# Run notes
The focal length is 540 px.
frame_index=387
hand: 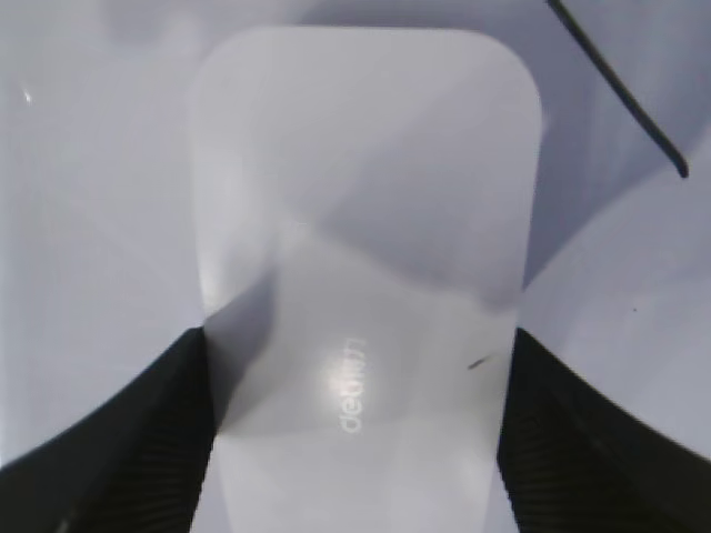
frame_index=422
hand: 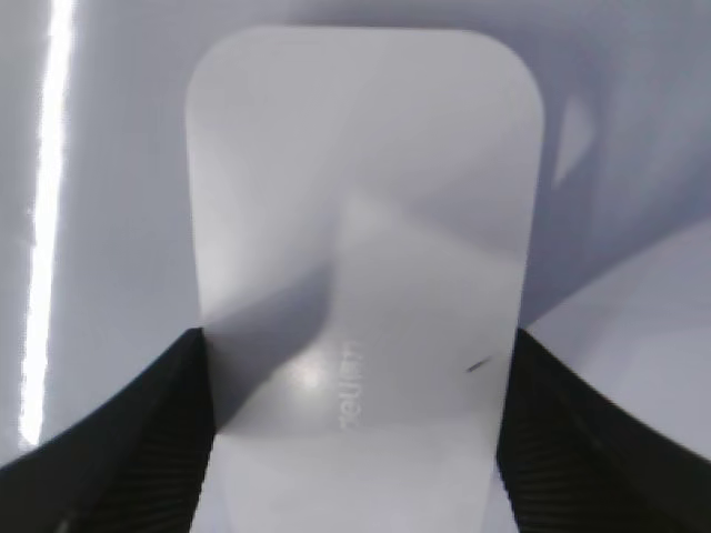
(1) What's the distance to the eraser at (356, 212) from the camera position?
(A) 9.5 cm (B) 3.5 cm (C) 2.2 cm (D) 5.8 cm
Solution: (A)
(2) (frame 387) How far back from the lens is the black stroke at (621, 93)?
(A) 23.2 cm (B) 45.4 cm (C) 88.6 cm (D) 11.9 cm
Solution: (D)
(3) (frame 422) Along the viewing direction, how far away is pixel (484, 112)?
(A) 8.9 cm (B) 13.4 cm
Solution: (A)
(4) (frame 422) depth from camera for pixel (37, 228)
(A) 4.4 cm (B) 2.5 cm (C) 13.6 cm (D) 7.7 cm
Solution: (C)
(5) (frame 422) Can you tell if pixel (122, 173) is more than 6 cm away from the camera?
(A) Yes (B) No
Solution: (A)
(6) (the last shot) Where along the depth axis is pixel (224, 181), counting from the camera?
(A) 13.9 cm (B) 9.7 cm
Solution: (B)
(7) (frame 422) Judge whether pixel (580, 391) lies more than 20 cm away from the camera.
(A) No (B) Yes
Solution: (A)
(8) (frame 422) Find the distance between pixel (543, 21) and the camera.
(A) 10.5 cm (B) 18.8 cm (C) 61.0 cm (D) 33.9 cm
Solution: (A)
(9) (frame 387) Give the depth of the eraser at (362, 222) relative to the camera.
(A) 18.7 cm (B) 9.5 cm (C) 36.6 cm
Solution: (B)
